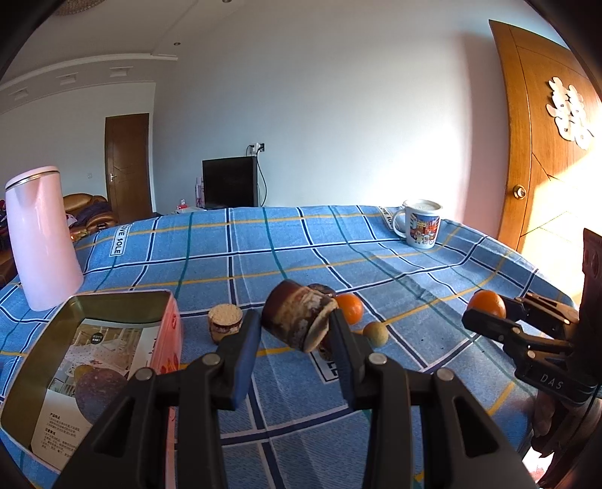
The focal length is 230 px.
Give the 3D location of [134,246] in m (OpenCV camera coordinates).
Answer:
(-0.307, -0.021, 0.365)

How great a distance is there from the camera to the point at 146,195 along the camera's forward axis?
359.0cm

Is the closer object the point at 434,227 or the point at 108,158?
the point at 434,227

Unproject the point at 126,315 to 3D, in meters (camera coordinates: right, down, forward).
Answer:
(-0.188, 0.065, 0.202)

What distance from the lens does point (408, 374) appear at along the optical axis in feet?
0.230

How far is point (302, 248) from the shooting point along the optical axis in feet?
1.426

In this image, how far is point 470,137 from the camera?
0.780 m

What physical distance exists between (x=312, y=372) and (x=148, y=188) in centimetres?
460.6

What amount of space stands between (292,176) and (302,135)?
30.9cm

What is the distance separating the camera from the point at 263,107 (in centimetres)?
153.9

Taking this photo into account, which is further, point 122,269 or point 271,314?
point 122,269

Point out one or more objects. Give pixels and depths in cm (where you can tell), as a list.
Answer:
- printed mug (420, 223): 44.1 cm
- pink kettle (43, 237)
- wooden door (546, 151)
- small jar (225, 324): 19.6 cm
- open pink tin box (113, 312): 19.7 cm
- small greenish fruit (375, 333): 20.0 cm

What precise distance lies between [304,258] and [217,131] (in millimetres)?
2190

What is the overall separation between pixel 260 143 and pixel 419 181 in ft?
4.064

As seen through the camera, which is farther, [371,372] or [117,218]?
[117,218]

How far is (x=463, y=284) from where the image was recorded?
31.4cm

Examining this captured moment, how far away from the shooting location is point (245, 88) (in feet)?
5.220

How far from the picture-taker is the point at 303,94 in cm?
130.0
